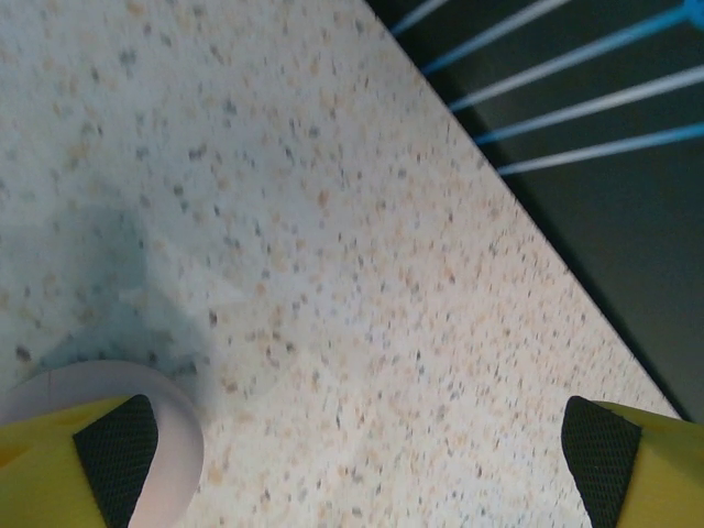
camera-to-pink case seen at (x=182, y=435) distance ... 0.106 m
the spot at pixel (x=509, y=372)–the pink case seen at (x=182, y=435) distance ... 0.142 m
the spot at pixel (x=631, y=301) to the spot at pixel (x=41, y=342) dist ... 0.244 m
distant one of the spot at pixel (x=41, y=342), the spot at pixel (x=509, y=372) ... The spot at pixel (x=509, y=372)
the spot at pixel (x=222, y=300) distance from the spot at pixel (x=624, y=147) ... 0.142 m
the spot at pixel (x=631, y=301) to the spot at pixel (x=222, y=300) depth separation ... 0.090 m
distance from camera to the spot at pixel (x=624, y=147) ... 0.145 m
